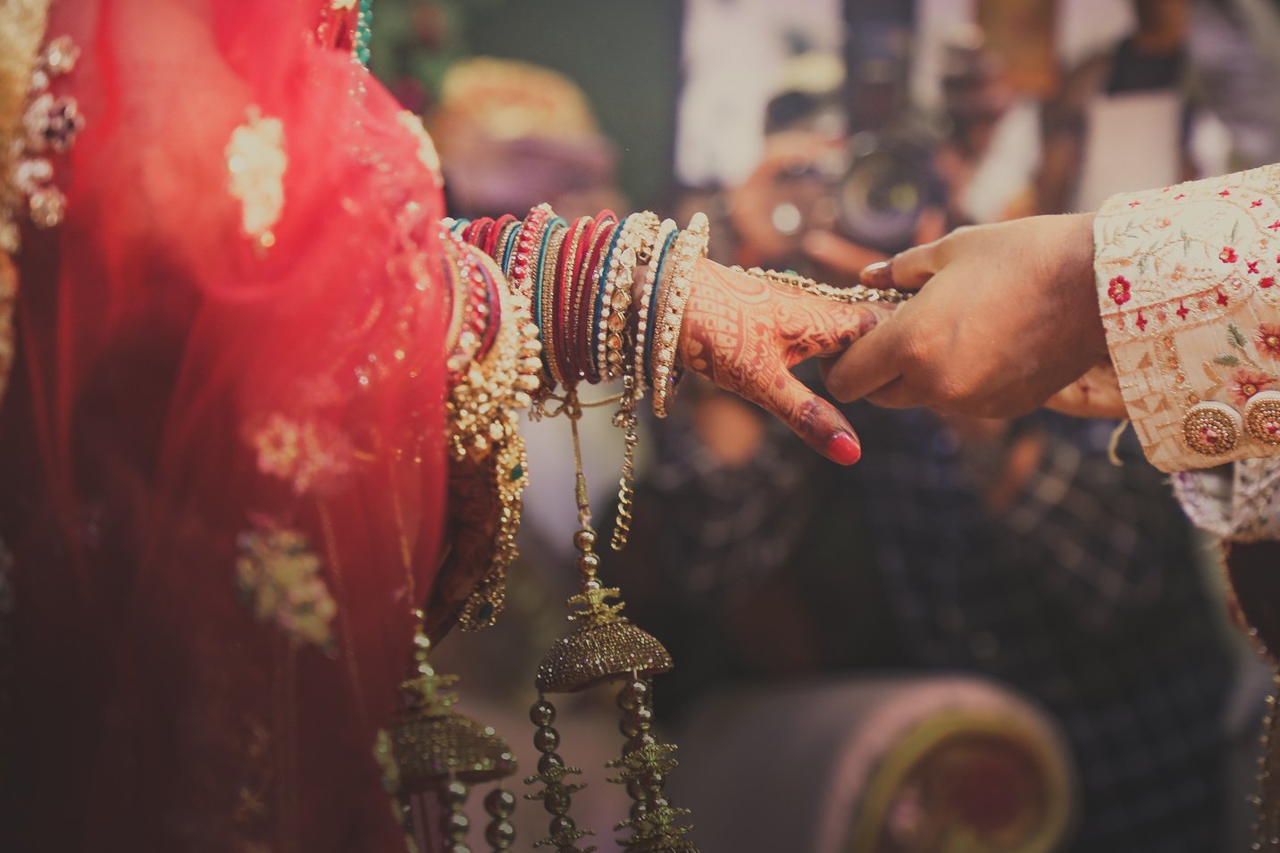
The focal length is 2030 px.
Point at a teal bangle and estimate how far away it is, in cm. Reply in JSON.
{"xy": [602, 299], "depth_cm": 69.0}
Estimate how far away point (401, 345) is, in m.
0.593
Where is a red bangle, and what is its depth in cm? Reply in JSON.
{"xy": [589, 293], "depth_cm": 69.1}
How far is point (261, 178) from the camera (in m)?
0.571
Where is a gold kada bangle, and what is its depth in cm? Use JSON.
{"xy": [675, 308], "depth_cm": 69.2}
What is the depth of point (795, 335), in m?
0.729
